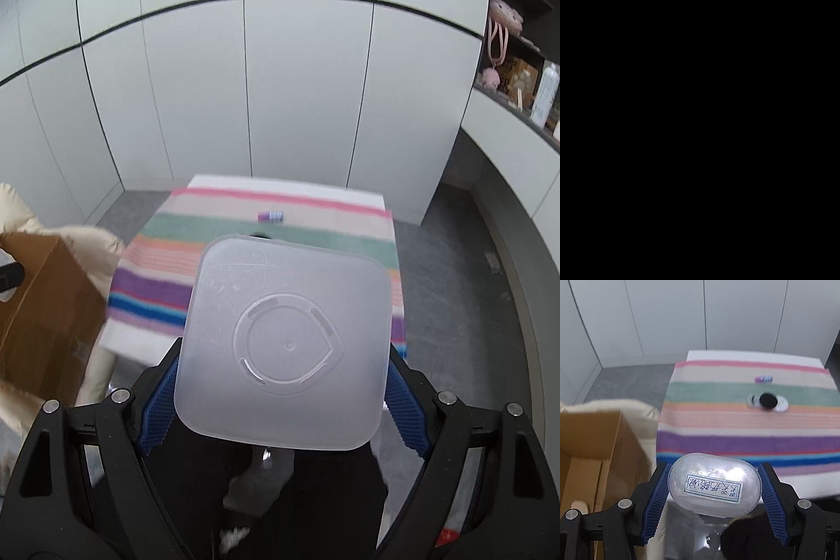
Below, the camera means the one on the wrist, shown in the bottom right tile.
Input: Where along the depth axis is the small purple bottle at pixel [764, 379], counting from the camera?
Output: 57.6 centimeters
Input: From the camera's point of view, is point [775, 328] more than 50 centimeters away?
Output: Yep
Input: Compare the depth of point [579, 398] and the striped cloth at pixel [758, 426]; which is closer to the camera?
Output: The striped cloth at pixel [758, 426]
